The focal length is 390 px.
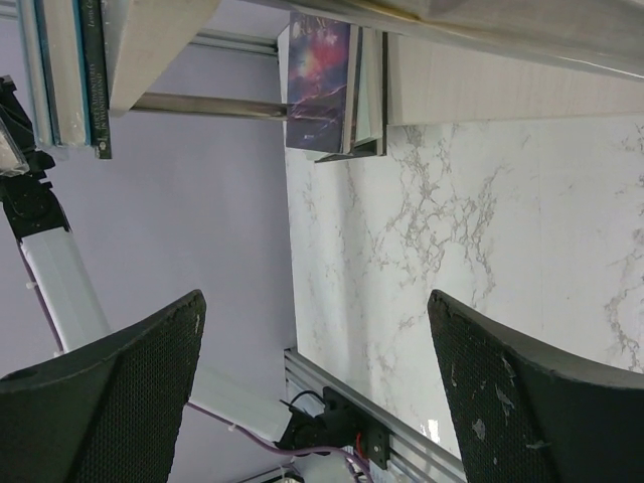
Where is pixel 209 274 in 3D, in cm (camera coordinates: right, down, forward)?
(-24.6, 7.1, 88.0)

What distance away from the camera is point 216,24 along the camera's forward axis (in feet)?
2.669

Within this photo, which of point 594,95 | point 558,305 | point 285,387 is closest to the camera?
point 594,95

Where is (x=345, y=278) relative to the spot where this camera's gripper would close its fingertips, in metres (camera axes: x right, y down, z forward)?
(0.047, 0.042, 0.539)

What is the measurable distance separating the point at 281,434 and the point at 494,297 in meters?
0.381

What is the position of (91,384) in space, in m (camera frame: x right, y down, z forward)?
(-0.044, 0.027, 0.074)

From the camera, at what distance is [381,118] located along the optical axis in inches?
17.14

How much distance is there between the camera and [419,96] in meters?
0.401

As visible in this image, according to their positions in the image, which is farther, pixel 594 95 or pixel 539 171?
pixel 539 171

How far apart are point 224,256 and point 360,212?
15.53 inches

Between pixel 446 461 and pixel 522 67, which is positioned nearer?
pixel 522 67

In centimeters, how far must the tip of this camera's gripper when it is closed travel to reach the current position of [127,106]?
22.3

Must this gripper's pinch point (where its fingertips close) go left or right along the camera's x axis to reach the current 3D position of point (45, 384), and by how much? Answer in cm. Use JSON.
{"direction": "left", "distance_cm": 4.4}

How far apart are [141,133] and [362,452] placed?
0.739 meters

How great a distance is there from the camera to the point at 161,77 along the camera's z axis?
81.7cm

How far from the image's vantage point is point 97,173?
76.6 cm

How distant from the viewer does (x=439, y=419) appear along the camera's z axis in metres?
0.510

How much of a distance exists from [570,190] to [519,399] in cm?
32.3

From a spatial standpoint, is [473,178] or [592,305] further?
[473,178]

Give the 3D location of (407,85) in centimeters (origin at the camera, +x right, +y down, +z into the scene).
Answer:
(9.2, -16.7, 41.5)

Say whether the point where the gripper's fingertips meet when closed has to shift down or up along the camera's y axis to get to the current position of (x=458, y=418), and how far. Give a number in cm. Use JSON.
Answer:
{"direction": "down", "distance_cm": 3.1}

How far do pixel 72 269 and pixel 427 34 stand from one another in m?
0.528

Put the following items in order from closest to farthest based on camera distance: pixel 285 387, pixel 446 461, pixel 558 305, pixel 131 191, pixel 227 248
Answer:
pixel 558 305 < pixel 446 461 < pixel 131 191 < pixel 227 248 < pixel 285 387

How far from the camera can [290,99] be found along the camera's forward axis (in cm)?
53.0

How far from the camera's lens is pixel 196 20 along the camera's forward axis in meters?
0.083

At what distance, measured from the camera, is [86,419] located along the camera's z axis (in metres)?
0.073

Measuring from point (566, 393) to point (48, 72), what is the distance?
37.1cm
